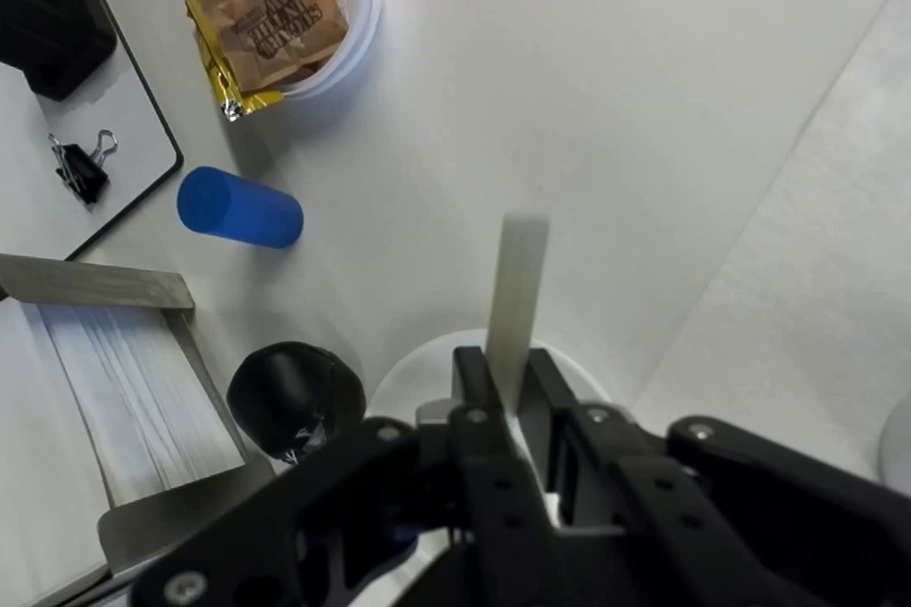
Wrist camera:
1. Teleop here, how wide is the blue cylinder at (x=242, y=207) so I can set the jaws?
That'd be about 2.9 cm.
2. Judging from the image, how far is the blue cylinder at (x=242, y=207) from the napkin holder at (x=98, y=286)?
Just about 8.3 cm.
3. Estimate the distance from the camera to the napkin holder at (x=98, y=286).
Close to 30.0 cm.
